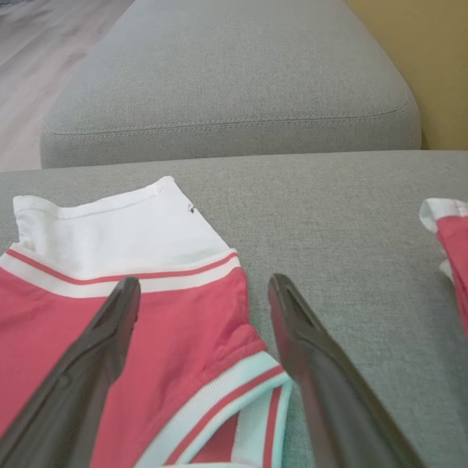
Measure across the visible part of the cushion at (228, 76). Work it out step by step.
Real span: about 48.9 cm
Endpoints: (67, 85), (395, 68)
Apparent span = sqrt((395 - 67)^2 + (85 - 68)^2) = 328 px
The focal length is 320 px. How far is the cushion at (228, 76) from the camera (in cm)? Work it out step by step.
Depth = focal length * real span / apparent span = 320 * 48.9 / 328 = 47.7 cm
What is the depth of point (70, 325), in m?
0.18
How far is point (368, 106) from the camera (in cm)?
39.3
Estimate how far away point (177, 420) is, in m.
0.14
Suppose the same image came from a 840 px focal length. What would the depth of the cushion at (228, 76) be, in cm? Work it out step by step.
Depth = focal length * real span / apparent span = 840 * 48.9 / 328 = 125.2 cm
